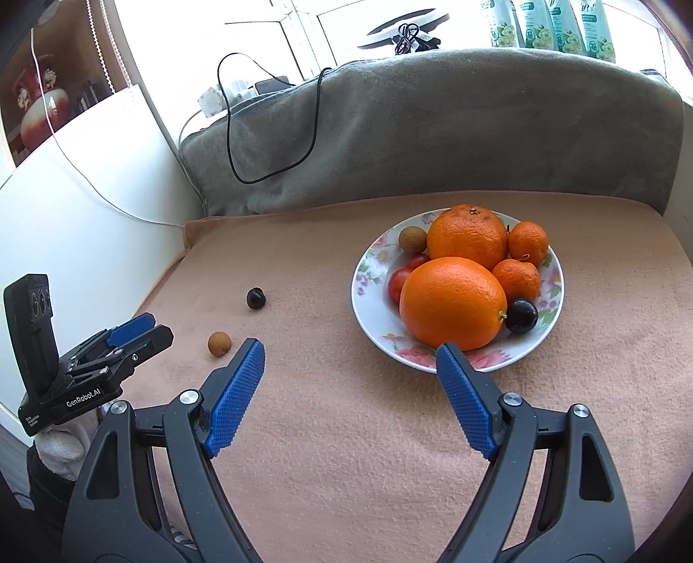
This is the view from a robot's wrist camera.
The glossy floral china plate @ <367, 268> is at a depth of 24.7 centimeters.
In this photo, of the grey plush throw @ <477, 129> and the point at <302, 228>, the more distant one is the point at <302, 228>.
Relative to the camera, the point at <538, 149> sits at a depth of 22.2 centimeters.
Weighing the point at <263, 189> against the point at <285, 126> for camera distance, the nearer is the point at <285, 126>.
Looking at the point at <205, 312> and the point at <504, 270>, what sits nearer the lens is the point at <504, 270>.
